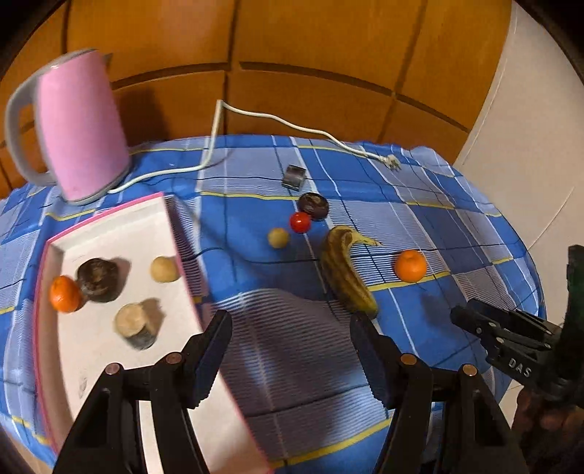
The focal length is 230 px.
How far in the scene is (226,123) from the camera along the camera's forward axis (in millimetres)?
413

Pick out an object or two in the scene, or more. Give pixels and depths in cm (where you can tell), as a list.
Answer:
- pink-rimmed white tray (109, 226): 21.1 cm
- pink kettle (80, 123)
- tan ball (165, 269): 18.3 cm
- spotted banana (345, 269): 21.7 cm
- dark fruit (98, 279): 15.4 cm

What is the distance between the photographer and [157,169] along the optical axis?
1.002 ft

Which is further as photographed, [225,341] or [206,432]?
[206,432]

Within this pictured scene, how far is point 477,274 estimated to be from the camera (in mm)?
291

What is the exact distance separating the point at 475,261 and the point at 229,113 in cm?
57.2

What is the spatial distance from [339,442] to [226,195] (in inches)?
12.13

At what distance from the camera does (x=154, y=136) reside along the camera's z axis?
37.2 cm

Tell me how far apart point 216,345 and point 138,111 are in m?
0.495

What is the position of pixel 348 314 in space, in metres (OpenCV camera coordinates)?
(0.059, 0.061, 0.215)

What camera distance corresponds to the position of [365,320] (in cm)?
10.1

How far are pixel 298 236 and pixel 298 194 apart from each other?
8.6 cm

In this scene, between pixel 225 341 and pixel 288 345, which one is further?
pixel 288 345

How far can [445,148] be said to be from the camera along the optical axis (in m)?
0.564

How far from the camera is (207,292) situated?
0.659ft

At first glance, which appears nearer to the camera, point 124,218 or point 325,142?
point 124,218

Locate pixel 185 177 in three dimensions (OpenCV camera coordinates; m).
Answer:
(-0.158, -0.116, 0.300)

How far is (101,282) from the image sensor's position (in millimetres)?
155
